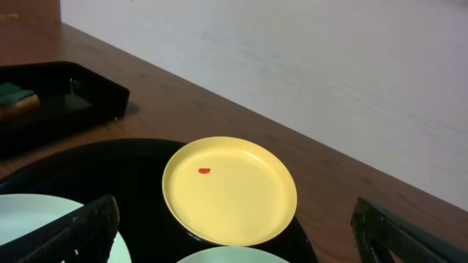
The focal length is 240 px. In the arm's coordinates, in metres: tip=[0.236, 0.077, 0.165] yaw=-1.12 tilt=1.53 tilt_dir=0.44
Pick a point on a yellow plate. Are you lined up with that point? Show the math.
Yellow plate: pixel (231, 203)
Where the gripper would land, going straight down: below the image
Gap right in the image ≈ 0.036 m
Gap up in the image ≈ 0.170 m
Image right, in the arm's axes = (cos(yaw), sin(yaw)) = (cos(-1.12), sin(-1.12)) = (0.436, -0.900)
Image up, in the arm's axes = (-sin(yaw), cos(yaw)) = (0.900, 0.436)
Move = gap right * image right + gap up * image up = 0.036 * (0.436, -0.900) + 0.170 * (0.900, 0.436) = (0.169, 0.042) m
New position = tip + move = (0.236, 0.077) + (0.169, 0.042) = (0.405, 0.119) m
Length of the move = sqrt(0.169^2 + 0.042^2) = 0.174 m
Lined up (within 0.02 m)? 0.174 >= 0.02, so no
